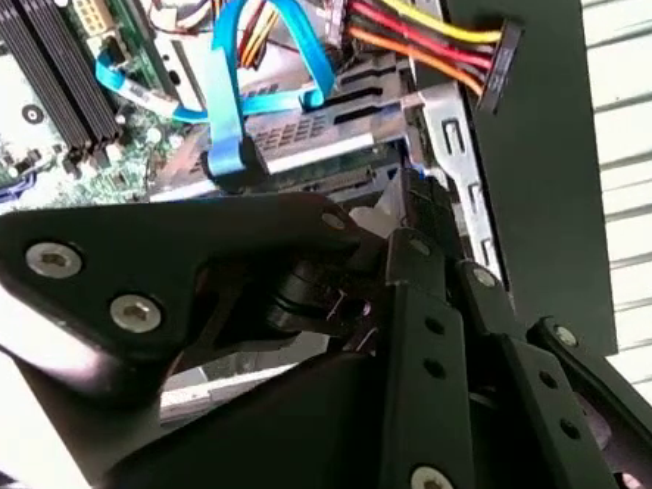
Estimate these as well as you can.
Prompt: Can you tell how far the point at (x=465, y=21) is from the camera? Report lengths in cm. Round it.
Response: 16cm.

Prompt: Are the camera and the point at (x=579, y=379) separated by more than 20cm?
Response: No.

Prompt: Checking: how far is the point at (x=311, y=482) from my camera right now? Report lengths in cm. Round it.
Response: 7cm.

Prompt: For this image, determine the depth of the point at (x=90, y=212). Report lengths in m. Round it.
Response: 0.09m.

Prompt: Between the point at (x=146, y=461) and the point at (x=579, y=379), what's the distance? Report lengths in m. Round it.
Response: 0.08m.

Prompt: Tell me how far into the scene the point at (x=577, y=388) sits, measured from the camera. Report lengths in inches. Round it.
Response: 4in.

